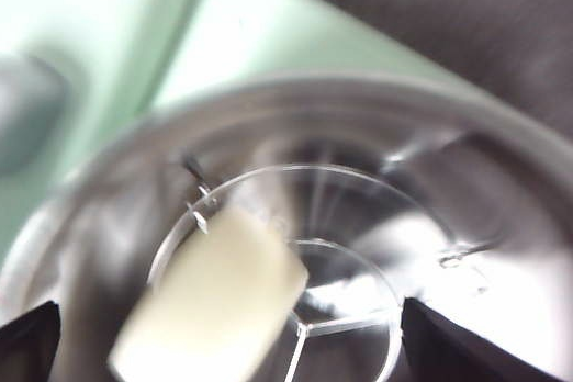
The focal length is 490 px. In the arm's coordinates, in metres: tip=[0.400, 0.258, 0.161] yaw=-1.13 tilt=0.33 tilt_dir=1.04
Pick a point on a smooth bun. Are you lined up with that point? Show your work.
Smooth bun: at (212, 321)
Going straight down, the gripper lands at: (241, 303)
Gap right in the picture ≈ -0.007 m
Gap up in the picture ≈ -0.006 m
Picture right, in the arm's axes = (cos(yaw), sin(yaw)) = (cos(-1.13), sin(-1.13)) = (0.427, -0.904)
Picture up, in the arm's axes = (-sin(yaw), cos(yaw)) = (0.904, 0.427)
Move = gap right · picture right + gap up · picture up = -0.007 · (0.427, -0.904) + (-0.006) · (0.904, 0.427) = (-0.008, 0.004) m
New position = tip + move = (0.400, 0.258) + (-0.008, 0.004) = (0.392, 0.262) m
Distance to move = √((-0.008)² + 0.004²) = 0.009 m
Lined up (within 0.02 m)? 0.009 < 0.02, so yes
